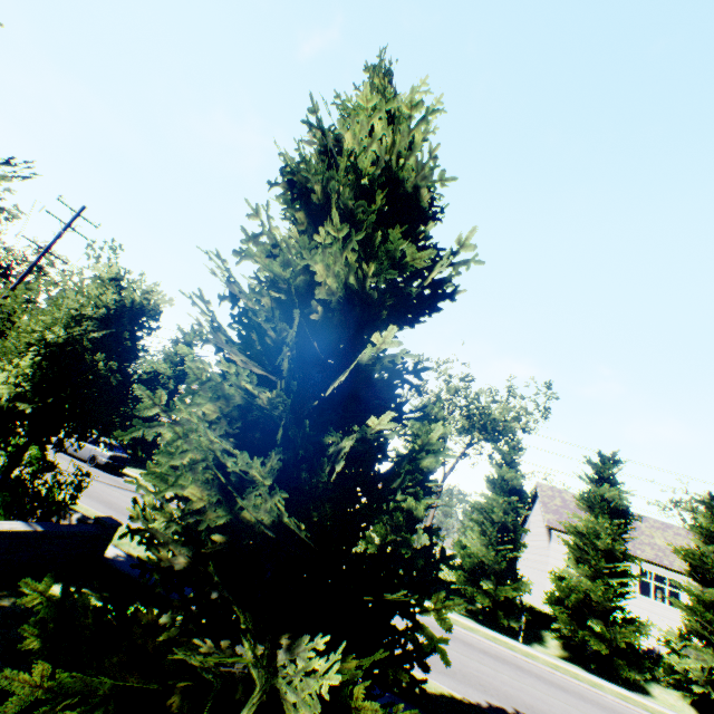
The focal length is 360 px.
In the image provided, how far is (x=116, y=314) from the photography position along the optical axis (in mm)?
8023

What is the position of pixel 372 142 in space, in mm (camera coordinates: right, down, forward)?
(228, -3255, 5410)

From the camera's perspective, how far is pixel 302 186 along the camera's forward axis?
5289 mm

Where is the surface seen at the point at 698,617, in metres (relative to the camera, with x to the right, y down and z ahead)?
(17.88, 13.62, 18.67)

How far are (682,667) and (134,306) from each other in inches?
1153

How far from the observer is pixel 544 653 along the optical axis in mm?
18797

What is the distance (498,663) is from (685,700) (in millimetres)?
12816

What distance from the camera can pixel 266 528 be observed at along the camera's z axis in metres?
3.53

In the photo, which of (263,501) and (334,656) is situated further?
(263,501)

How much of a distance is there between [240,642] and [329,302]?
4.25 m

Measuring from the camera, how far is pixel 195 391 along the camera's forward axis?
4797 mm

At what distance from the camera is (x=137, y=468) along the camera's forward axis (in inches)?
1073

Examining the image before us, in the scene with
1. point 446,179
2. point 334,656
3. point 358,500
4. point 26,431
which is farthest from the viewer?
point 26,431

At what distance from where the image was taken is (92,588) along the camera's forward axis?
23.2ft

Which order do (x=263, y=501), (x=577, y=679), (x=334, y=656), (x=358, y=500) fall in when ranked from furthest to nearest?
(x=577, y=679), (x=358, y=500), (x=263, y=501), (x=334, y=656)

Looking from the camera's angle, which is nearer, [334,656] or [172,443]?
[334,656]

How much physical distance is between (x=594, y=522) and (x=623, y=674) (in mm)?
7402

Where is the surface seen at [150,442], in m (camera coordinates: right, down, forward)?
(-17.12, 7.06, 29.53)

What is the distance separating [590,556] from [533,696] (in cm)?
1175

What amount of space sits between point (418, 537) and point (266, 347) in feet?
66.1

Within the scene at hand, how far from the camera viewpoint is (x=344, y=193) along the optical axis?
4.91 m

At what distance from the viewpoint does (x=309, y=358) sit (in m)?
5.25
